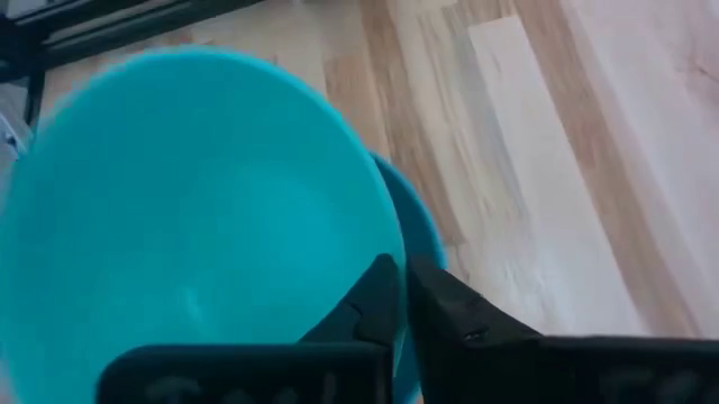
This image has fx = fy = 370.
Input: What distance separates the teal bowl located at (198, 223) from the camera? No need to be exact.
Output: I'd say 16cm.
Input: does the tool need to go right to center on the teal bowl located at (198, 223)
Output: No
